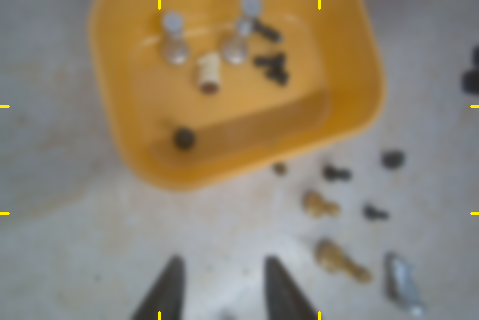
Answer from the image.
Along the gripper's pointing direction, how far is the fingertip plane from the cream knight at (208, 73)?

15.4 cm

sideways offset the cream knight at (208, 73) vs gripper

left: 1.0 cm

